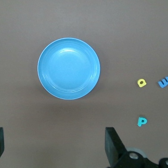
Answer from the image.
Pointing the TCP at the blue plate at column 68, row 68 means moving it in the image up.
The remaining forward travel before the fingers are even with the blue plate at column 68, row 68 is 402 millimetres.
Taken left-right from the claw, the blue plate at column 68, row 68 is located 19 millimetres right.
